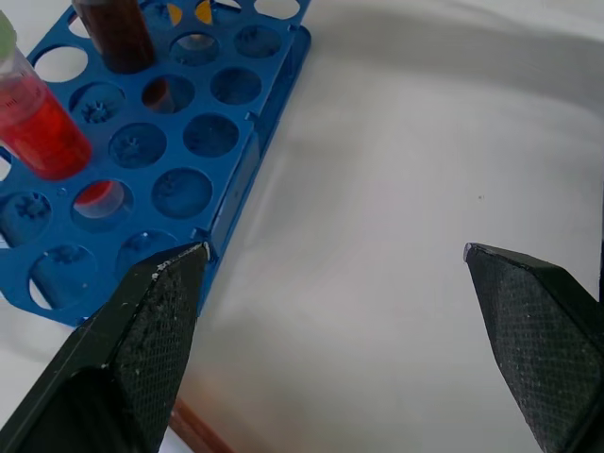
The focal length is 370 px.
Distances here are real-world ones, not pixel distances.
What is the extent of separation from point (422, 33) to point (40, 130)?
0.876 feet

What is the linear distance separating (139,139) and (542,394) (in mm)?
194

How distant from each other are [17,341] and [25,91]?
13.2 centimetres

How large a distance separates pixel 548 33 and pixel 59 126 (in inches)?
13.68

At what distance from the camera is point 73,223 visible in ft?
0.546

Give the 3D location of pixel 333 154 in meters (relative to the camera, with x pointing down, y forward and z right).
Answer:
(-0.048, 0.242, 0.020)

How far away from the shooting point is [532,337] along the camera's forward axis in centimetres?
7.3

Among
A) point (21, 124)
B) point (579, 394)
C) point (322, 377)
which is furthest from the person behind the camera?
point (322, 377)

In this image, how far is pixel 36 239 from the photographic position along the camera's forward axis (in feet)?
0.535

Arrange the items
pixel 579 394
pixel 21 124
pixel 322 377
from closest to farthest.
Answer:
pixel 579 394 → pixel 21 124 → pixel 322 377

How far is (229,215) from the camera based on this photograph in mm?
201

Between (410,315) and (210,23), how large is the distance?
8.14 inches

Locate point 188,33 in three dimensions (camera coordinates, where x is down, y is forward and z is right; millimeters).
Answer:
(-114, 215, -67)

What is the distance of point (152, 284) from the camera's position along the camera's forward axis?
6.9 centimetres

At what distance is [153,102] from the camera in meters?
0.199

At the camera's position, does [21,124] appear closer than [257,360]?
Yes

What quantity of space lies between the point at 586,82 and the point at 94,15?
0.325 meters

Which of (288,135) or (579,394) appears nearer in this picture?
(579,394)

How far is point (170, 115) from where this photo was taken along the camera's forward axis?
19.1cm

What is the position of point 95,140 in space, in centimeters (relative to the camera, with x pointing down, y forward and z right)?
(-4.4, 18.3, -10.3)

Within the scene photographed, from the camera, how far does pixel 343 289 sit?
0.208m

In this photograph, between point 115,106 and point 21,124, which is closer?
point 21,124

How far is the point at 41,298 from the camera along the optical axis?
0.546ft
